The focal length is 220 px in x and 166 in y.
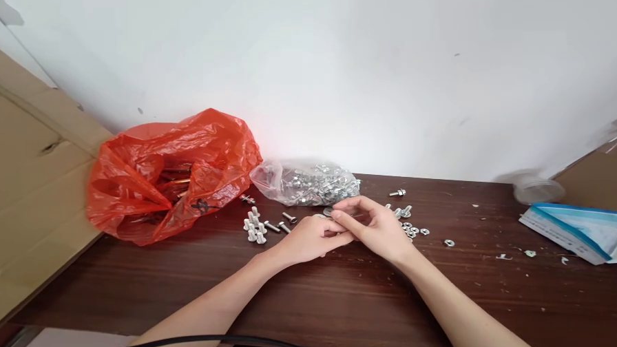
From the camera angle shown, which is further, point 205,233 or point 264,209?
point 264,209

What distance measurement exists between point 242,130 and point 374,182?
11.36 inches

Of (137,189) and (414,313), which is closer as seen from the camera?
(414,313)

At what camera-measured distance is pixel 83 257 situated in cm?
28.0

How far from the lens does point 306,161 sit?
46.0cm

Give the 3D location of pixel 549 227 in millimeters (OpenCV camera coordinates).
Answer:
(392, 118, 346)

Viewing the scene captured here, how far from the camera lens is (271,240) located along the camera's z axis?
1.025ft

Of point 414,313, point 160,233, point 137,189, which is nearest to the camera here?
point 414,313

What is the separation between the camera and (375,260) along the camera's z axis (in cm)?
28.5

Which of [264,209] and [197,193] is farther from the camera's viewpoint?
[264,209]

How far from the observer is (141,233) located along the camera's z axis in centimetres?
30.6

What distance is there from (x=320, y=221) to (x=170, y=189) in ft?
0.972

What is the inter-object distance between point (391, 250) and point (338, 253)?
8.7 centimetres

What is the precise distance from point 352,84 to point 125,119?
41.9cm

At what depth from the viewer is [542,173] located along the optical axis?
473 millimetres

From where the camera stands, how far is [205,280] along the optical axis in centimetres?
24.7

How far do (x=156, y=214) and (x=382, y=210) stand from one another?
1.135 feet

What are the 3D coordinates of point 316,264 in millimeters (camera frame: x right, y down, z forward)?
(11, 164, 276)

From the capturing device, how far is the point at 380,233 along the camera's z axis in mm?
244

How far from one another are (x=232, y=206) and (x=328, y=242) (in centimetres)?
19.4

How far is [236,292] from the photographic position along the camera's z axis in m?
0.198

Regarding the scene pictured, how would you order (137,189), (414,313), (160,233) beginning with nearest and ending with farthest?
(414,313)
(160,233)
(137,189)

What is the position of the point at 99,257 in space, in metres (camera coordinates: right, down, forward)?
(-0.280, 0.149, 0.276)
